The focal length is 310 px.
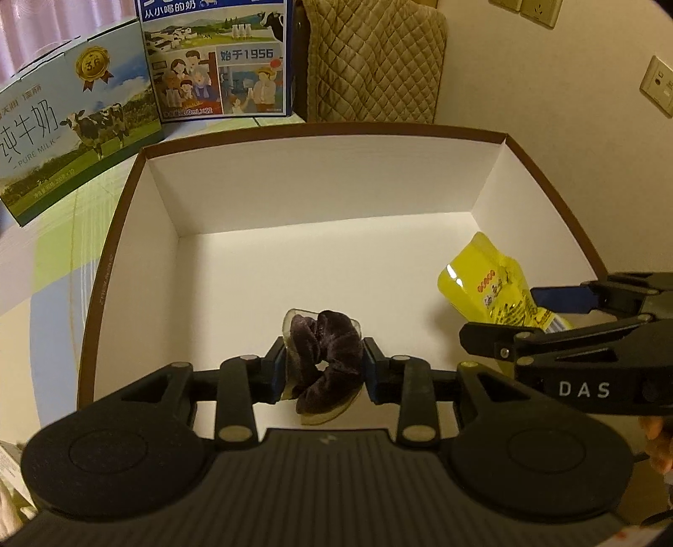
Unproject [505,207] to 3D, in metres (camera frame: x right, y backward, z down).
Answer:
(0.185, -0.286, -0.064)

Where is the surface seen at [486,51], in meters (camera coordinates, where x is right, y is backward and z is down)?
(0.366, -0.530, -0.501)

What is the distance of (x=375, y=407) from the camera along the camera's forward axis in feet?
0.734

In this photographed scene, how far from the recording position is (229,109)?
0.425m

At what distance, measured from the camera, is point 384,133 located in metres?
0.245

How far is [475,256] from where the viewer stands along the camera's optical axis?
0.557ft

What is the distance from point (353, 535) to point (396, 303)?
9.91 inches

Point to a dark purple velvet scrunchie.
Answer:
(326, 358)

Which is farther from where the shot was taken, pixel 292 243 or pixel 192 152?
pixel 292 243

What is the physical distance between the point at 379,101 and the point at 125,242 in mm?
628

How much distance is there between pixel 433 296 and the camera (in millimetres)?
286

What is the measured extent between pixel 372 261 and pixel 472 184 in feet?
0.472

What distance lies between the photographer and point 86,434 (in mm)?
47

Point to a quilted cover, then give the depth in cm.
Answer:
(374, 63), 54.4 cm

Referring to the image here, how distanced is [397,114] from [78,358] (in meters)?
0.770

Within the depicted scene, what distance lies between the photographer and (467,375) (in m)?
0.086

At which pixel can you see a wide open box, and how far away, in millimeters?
(328, 253), 305 millimeters

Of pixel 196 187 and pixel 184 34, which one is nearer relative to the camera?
pixel 196 187

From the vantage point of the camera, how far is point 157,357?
20.4cm

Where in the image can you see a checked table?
(50, 269)

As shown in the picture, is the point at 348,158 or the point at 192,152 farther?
the point at 348,158
